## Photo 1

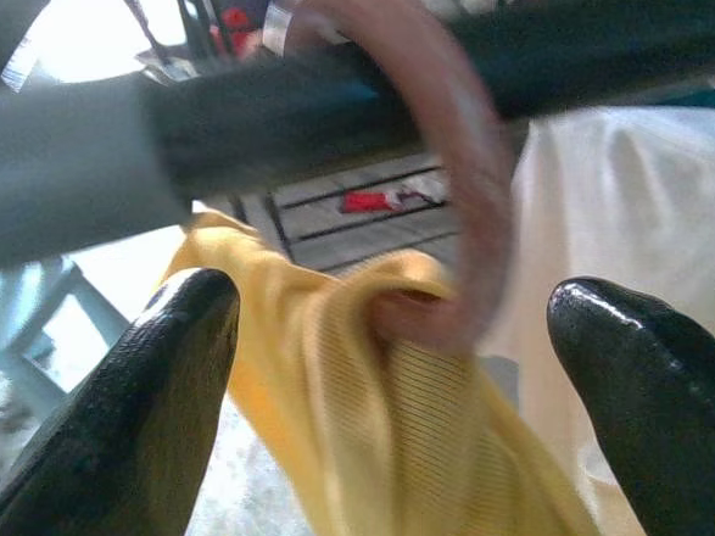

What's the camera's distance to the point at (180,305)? 8.1 centimeters
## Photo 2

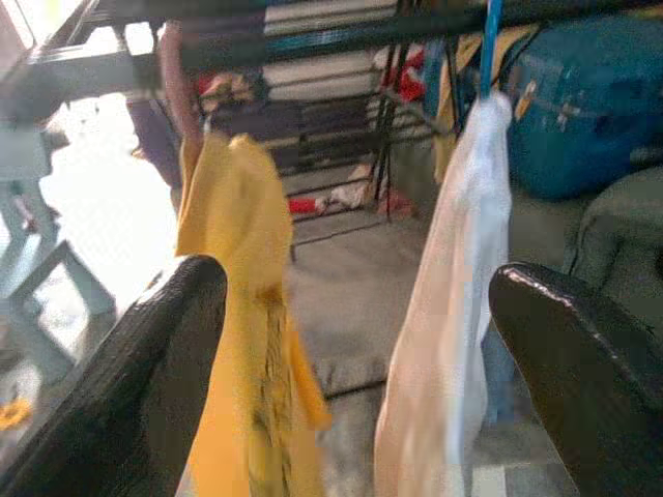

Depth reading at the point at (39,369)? 111.0 centimeters
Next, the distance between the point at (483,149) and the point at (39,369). 126.1 centimeters
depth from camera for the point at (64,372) 114.0 centimeters
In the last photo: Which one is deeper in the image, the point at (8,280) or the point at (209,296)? the point at (8,280)
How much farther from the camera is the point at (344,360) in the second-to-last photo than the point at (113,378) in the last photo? 3.0 centimeters
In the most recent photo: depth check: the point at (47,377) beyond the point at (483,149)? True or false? true
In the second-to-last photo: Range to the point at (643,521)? 7.4 centimeters
